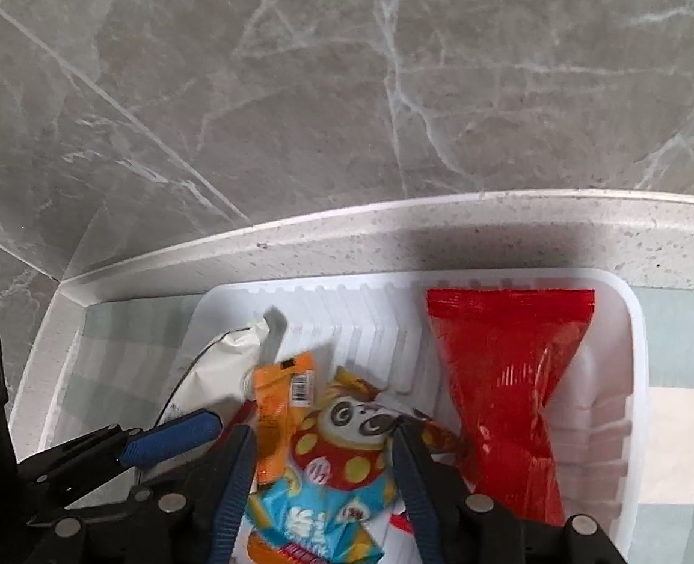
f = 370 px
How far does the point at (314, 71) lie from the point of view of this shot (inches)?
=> 4.7
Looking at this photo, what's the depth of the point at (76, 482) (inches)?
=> 5.1
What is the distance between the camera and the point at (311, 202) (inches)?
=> 7.4
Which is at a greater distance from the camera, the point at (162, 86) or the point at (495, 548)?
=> point at (162, 86)
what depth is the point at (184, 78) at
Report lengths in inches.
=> 5.0
